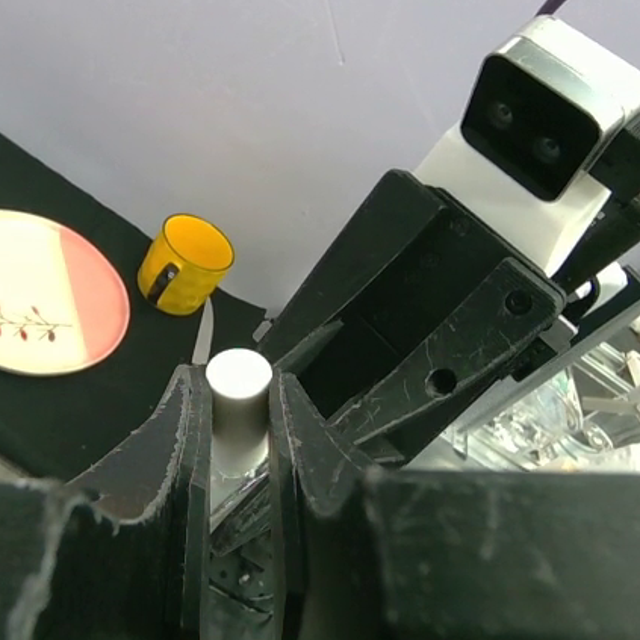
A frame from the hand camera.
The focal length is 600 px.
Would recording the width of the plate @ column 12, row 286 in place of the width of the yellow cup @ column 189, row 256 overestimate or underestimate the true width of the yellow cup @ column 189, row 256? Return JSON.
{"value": "overestimate"}
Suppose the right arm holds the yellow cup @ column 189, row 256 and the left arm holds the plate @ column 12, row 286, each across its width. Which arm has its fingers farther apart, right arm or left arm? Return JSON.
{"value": "left arm"}
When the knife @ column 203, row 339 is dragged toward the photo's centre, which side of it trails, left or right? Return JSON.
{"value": "left"}
